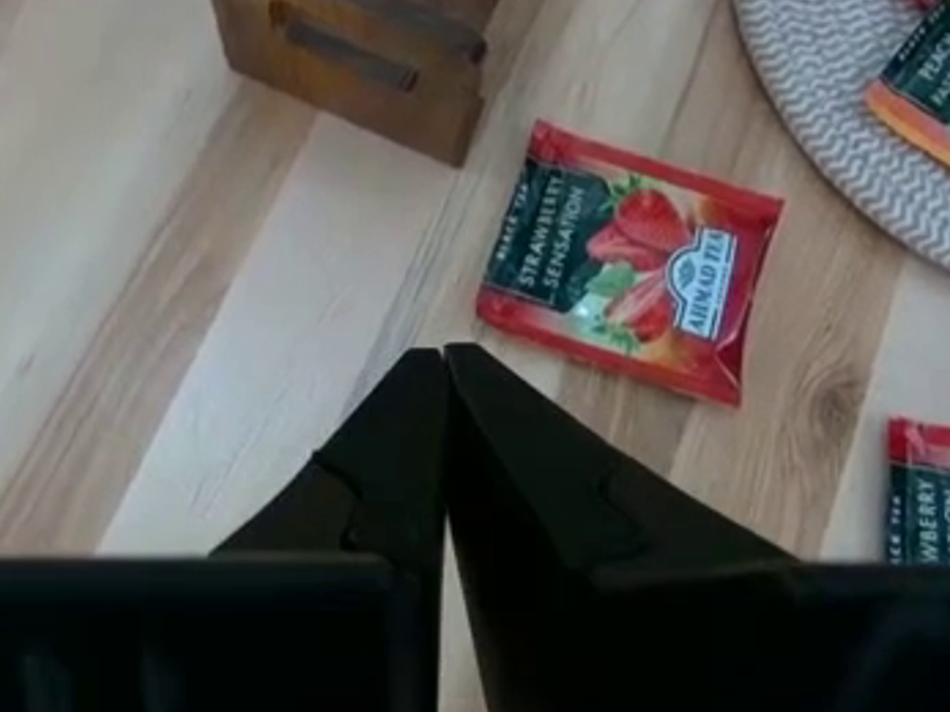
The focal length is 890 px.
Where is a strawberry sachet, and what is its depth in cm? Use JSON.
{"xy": [625, 258], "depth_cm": 25.0}
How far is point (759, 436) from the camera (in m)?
0.242
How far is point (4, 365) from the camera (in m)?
0.246
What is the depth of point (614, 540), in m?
0.061
